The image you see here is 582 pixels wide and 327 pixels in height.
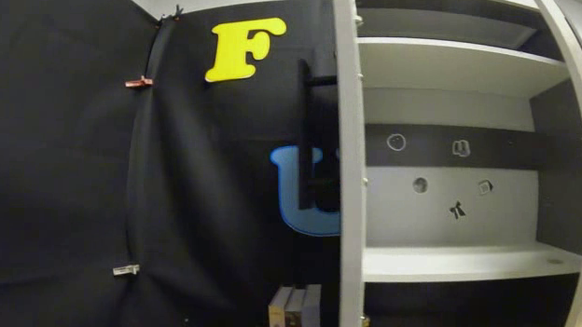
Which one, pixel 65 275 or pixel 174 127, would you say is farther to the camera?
pixel 174 127

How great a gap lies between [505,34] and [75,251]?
4.326ft

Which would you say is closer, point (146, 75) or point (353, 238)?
point (353, 238)

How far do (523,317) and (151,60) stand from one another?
1487mm

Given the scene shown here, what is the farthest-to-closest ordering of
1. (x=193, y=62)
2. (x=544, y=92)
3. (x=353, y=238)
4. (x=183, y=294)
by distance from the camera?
(x=193, y=62) > (x=183, y=294) > (x=544, y=92) > (x=353, y=238)

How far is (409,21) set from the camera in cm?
62.3

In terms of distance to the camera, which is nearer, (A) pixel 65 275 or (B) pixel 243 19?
(A) pixel 65 275

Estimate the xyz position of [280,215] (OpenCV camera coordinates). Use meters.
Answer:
(-0.034, 0.185, 0.919)

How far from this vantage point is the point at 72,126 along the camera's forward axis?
671 mm

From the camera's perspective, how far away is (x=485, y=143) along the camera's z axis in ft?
2.11

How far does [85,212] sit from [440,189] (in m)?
0.96

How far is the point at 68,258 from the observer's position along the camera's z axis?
1.985 feet

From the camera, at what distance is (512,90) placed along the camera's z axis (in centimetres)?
59.1

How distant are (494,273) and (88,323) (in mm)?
1004

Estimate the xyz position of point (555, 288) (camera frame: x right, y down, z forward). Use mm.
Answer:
(587, 272, 405)

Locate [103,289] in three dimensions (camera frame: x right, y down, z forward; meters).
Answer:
(-0.582, 0.394, 0.696)

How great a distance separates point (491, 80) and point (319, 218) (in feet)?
2.17

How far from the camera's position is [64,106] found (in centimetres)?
64.1

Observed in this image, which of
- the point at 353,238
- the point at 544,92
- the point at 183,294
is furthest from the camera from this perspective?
the point at 183,294

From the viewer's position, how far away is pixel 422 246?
2.049 feet

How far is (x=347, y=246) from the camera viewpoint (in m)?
0.19

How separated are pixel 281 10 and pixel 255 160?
694 mm

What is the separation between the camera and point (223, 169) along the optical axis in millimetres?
959
